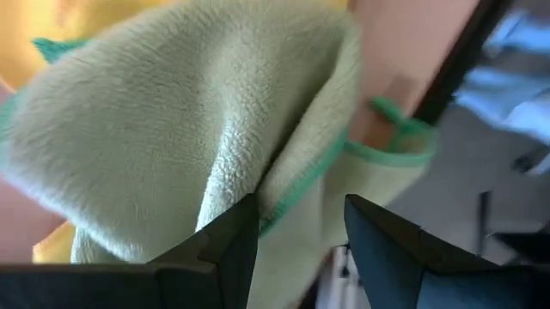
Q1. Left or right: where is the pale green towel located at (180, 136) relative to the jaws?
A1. left

